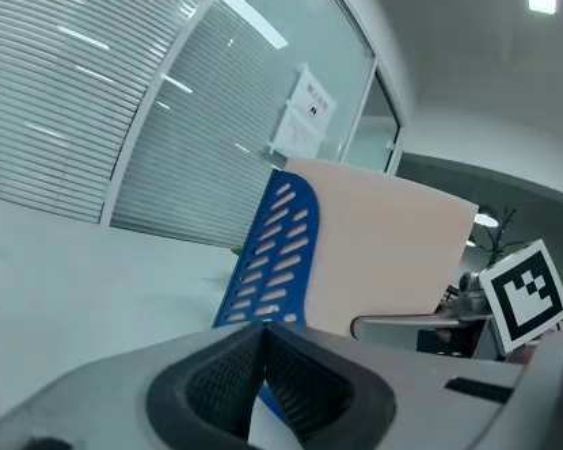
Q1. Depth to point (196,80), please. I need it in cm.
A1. Roughly 59.5 centimetres

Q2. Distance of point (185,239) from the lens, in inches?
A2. Roughly 30.6 inches

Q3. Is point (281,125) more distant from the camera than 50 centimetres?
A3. Yep

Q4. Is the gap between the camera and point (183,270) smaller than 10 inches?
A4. Nope

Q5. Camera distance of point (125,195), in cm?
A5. Roughly 57.5 centimetres

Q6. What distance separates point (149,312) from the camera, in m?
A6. Roughly 0.309 metres

